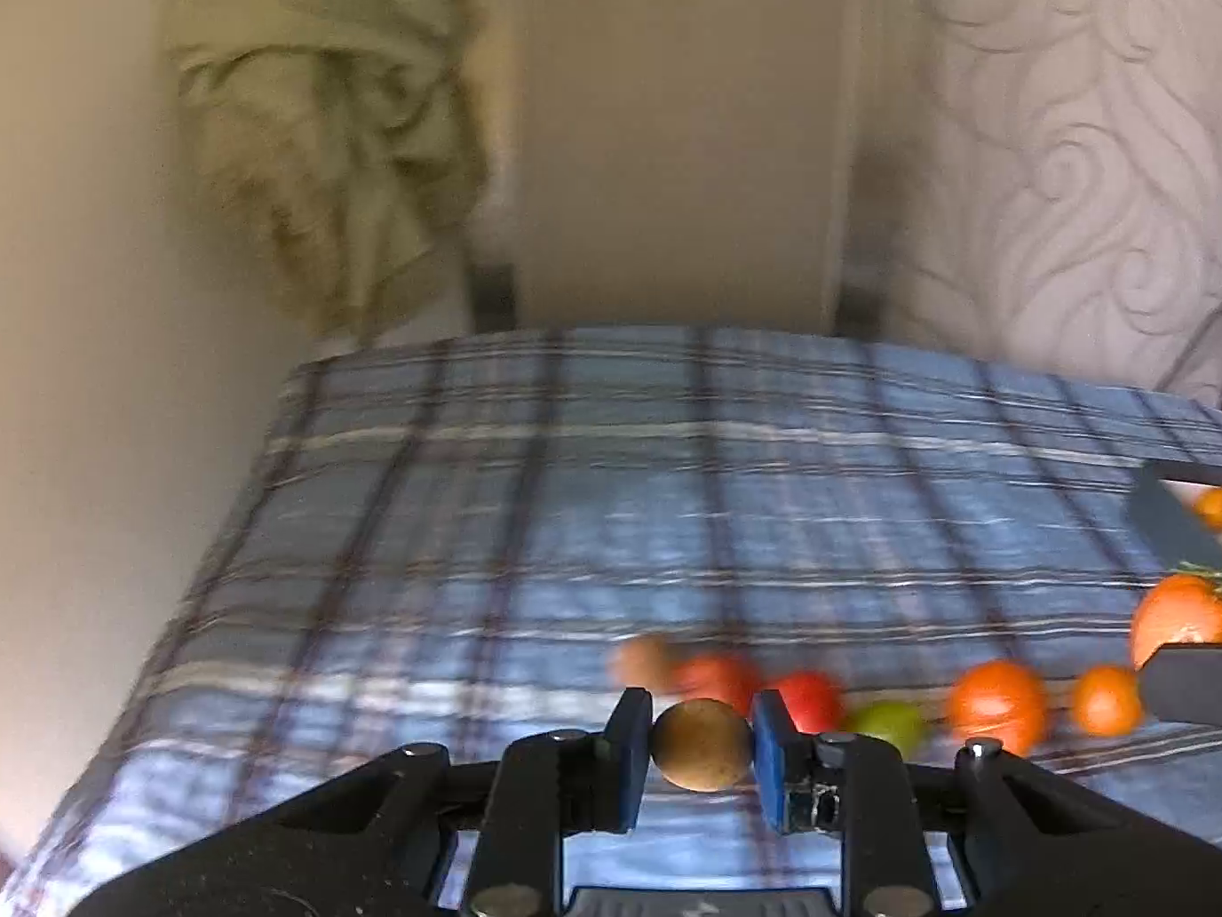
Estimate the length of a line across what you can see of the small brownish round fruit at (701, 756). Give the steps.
True size: about 2.0 cm
Opposite edges: (701, 698), (701, 791)
Size in pixels = 791 - 698 = 93 px
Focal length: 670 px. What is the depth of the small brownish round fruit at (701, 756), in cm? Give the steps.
Depth = focal length * true size / size in pixels = 670 * 2.0 / 93 = 14.4 cm
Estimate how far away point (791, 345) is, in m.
0.476
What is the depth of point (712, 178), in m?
0.503
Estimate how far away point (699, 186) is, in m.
0.508
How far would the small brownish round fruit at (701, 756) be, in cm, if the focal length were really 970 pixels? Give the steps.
Depth = focal length * true size / size in pixels = 970 * 2.0 / 93 = 20.9 cm
